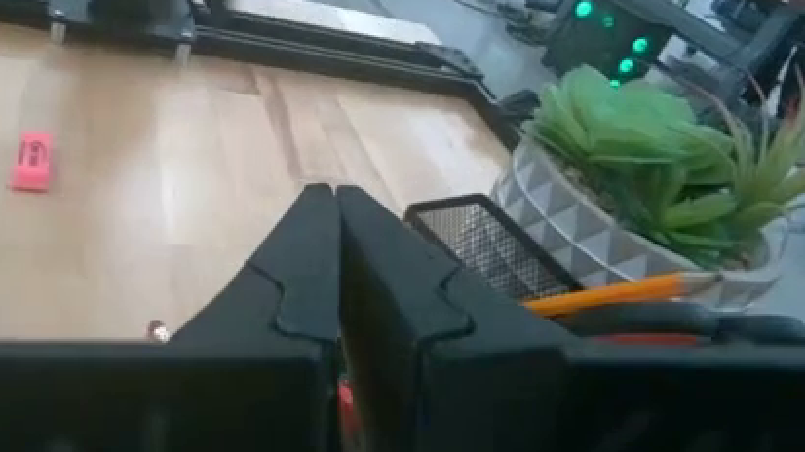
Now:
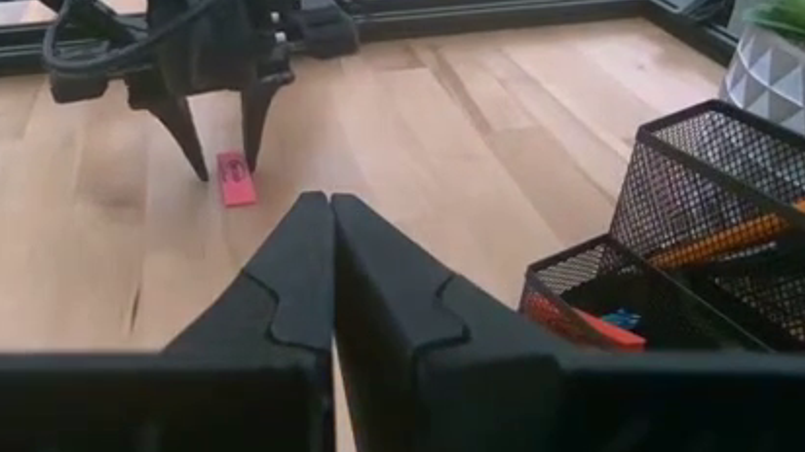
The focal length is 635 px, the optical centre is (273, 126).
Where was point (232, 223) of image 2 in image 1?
[12, 207]
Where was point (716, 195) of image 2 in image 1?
hidden
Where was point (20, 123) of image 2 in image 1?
out of view
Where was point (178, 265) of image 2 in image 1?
out of view
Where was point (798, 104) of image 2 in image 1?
[542, 214]
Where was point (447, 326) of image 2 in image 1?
on the gripper
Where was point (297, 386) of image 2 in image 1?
on the gripper
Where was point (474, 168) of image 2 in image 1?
[273, 205]
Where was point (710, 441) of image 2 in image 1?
on the gripper
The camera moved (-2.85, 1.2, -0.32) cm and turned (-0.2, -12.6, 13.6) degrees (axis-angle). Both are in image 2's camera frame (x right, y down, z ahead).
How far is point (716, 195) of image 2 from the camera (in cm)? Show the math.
In image 1: hidden, so can't triangulate
Estimated depth ~ 25.6 cm
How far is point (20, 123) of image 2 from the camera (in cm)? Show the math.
In image 1: out of view, so can't triangulate
Estimated depth ~ 48.9 cm
